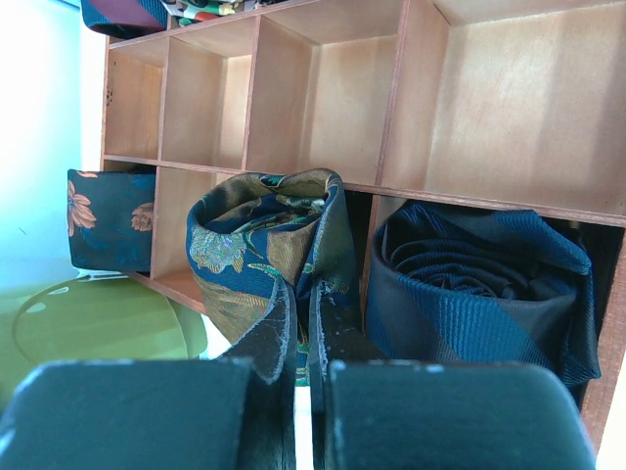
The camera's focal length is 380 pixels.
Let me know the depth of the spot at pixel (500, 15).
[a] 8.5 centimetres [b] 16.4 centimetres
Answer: b
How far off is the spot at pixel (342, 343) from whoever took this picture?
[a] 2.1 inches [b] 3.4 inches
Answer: b
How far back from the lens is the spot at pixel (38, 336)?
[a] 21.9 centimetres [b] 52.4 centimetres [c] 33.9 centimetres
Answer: a
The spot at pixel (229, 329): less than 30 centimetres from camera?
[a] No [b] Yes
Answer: b
